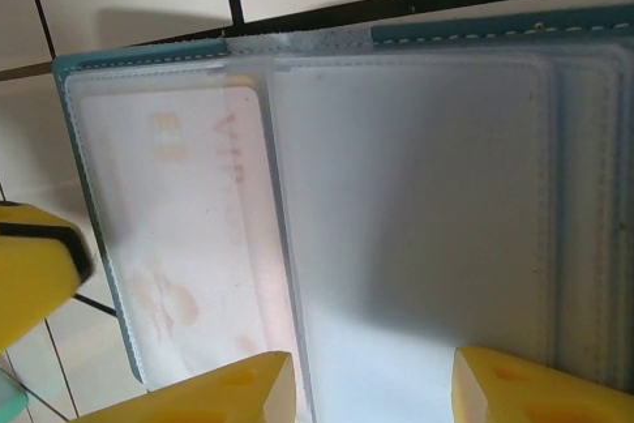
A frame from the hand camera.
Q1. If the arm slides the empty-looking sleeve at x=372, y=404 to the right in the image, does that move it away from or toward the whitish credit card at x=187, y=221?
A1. away from

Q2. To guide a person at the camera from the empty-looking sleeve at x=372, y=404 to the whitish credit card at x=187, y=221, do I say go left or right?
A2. left

